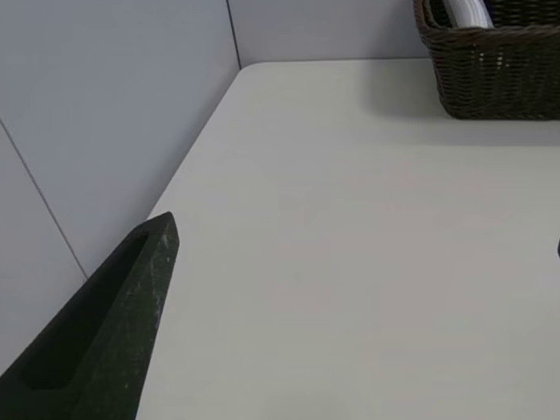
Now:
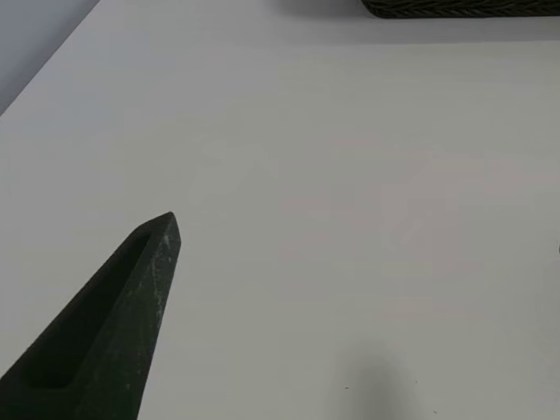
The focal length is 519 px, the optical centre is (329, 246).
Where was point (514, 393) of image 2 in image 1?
out of view
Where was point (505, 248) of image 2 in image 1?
[544, 340]
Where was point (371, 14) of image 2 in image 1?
[449, 116]
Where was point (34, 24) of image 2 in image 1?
[179, 122]
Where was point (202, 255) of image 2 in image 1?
[311, 329]
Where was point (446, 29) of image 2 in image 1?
[512, 131]
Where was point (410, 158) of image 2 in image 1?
[474, 256]
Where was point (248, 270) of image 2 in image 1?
[345, 343]
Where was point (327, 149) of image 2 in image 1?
[407, 244]
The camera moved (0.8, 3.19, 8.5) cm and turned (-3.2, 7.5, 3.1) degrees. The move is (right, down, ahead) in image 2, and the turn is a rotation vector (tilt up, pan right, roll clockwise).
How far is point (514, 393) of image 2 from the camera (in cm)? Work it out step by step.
Same point in image 1: out of view, so can't triangulate
Depth by eye ≈ 19.1 cm
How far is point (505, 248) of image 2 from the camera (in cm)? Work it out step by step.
Same point in image 1: (544, 340)
Lens distortion: small
Corrected for the turn = (544, 340) rotated by (3.2, -7.5, -3.1) degrees = (470, 298)
Shift in y = 298 - 248 = 50 px
Pixels from centre = 298 - 246 = 52 px
Depth = (focal length × move down - pixels from centre × move ahead) / shift = (519 × 3.19 - 52 × 8.5) / 50 = (1655.61 - 442) / 50 = 1213.61 / 50 = 24.3 cm
